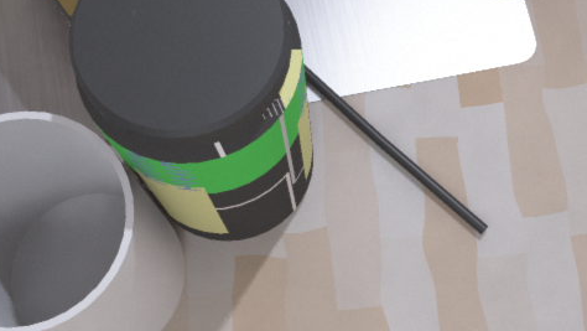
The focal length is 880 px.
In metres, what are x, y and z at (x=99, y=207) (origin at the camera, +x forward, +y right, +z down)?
(0.450, -0.097, 0.021)

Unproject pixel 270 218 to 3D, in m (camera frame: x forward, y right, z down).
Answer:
(0.421, -0.011, 0.025)

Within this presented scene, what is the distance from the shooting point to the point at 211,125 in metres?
0.303

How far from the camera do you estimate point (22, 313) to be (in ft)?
1.430

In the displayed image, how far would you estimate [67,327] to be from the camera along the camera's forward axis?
33.7 centimetres

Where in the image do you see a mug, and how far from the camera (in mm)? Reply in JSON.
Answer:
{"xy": [35, 251], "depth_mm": 445}

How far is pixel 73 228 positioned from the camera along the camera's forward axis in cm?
44.8

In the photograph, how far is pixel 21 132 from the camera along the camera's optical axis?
36.5cm

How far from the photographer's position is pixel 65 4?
0.408 m

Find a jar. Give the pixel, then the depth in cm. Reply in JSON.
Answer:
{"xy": [197, 83], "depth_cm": 30.8}

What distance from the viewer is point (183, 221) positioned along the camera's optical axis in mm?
417

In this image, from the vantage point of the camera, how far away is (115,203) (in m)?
0.450
